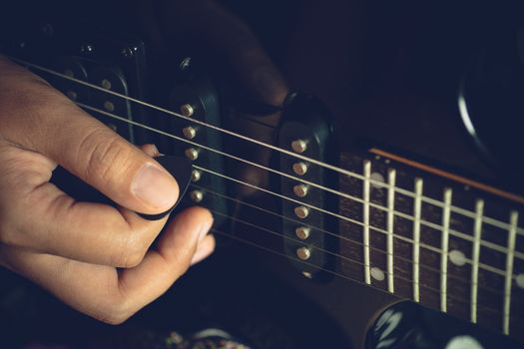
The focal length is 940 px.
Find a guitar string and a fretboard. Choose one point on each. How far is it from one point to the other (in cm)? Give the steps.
Guitar string: pixel (335, 235), depth ~ 47.5 cm
Fretboard: pixel (435, 239), depth ~ 44.1 cm
Difference in the image plane ~ 4.4 cm
Depth difference = 47.5 - 44.1 = 3.4 cm
Straight-line distance = sqrt(difference in the image plane**2 + depth difference**2) = sqrt(4.4**2 + 3.4**2) = 5.6 cm
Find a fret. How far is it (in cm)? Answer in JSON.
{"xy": [476, 258], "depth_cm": 43.1}
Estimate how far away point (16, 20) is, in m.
0.549
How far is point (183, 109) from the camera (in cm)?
49.2
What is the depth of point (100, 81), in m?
0.517
